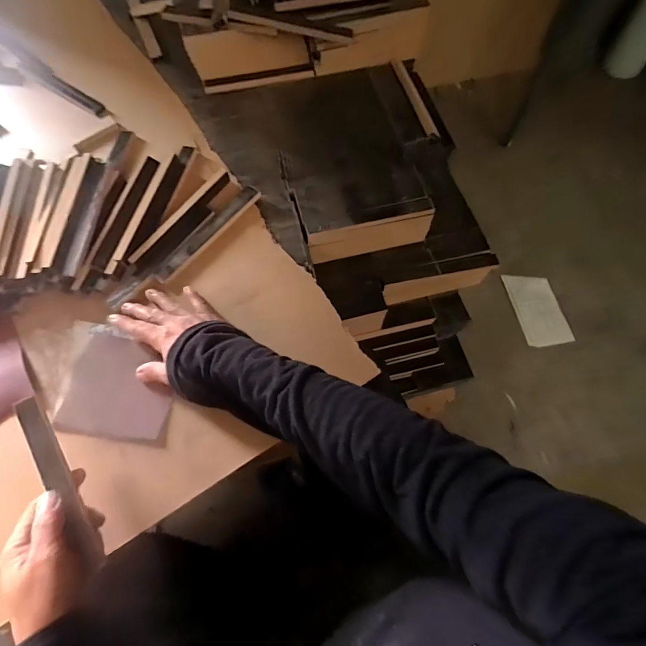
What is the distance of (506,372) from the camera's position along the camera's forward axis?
3.733 ft

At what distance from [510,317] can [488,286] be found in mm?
111

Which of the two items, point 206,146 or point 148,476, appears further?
point 206,146

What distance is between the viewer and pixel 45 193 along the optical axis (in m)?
0.483

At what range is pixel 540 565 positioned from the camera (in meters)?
0.218

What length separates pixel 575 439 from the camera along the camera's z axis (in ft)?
3.278

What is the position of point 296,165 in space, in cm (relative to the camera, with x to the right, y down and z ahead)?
(-3.7, -22.4, 54.5)

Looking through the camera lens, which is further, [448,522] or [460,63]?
[460,63]

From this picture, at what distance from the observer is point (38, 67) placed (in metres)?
0.619

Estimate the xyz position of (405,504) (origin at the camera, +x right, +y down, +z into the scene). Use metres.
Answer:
(0.063, 0.138, 0.291)

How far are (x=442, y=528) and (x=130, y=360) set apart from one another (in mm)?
354

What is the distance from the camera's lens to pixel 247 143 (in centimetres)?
56.6

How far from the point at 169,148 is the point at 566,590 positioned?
24.32 inches

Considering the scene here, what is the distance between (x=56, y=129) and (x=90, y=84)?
3.68 inches

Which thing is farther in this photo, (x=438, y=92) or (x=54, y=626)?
(x=438, y=92)

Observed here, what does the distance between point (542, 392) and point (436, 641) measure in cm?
90.4

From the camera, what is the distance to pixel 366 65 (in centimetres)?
61.5

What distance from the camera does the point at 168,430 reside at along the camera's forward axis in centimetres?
41.1

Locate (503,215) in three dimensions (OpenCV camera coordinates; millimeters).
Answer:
(640, -381, 1356)

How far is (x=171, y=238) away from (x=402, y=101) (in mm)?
405

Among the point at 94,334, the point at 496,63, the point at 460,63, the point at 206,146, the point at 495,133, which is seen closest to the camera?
the point at 94,334

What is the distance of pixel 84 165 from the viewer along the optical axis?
1.646 feet

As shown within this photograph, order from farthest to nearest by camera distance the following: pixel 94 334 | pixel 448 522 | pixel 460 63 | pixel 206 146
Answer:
pixel 460 63 → pixel 206 146 → pixel 94 334 → pixel 448 522
